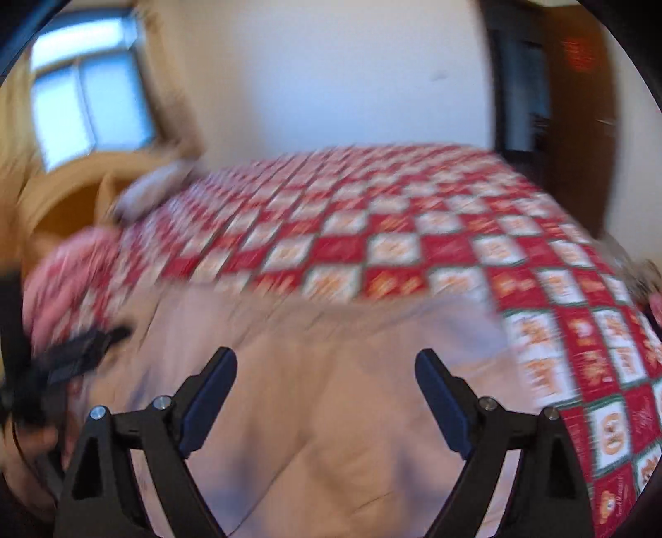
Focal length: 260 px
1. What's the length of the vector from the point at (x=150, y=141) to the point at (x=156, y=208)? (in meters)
0.866 m
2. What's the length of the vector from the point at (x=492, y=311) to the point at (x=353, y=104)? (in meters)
1.965 m
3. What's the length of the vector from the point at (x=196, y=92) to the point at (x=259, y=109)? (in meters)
0.632 m
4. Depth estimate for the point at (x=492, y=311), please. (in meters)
0.286 m
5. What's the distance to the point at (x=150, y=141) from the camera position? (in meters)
1.374 m
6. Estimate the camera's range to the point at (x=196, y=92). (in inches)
60.2 in
